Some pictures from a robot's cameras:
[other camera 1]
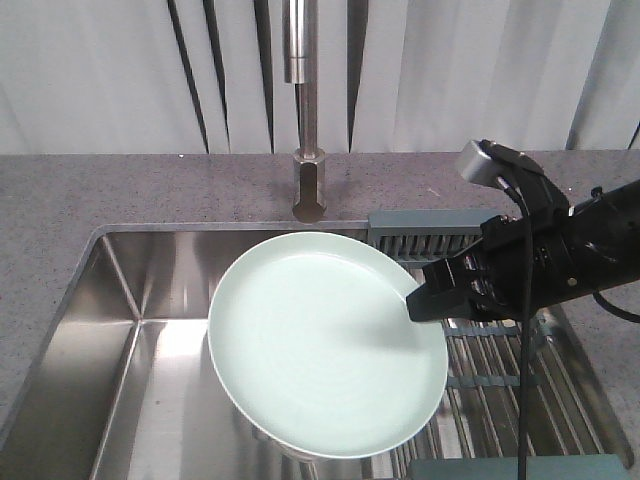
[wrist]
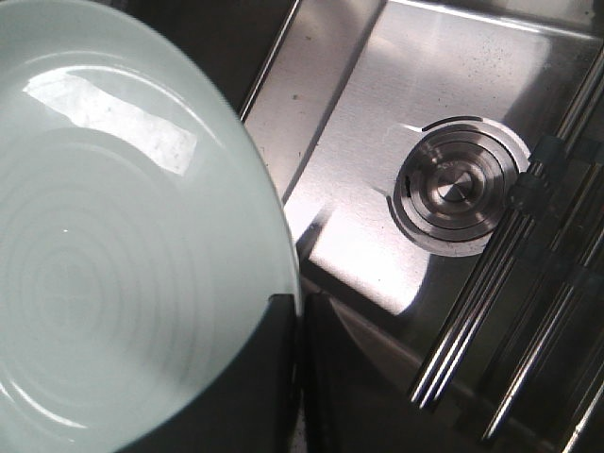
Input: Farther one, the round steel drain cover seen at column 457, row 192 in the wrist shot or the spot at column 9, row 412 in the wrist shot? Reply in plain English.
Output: Farther: the round steel drain cover seen at column 457, row 192 in the wrist shot
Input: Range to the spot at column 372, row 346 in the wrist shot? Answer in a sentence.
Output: That's 18.2 inches.
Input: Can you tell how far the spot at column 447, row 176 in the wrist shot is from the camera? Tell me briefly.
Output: Looks like 18.0 inches.
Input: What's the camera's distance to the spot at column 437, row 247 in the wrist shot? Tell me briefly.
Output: Depth: 17.6 inches.
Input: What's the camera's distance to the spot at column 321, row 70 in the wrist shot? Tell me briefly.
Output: 21.4 inches, roughly.
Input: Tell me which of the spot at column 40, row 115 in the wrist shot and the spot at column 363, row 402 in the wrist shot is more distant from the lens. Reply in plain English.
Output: The spot at column 40, row 115 in the wrist shot, by depth.
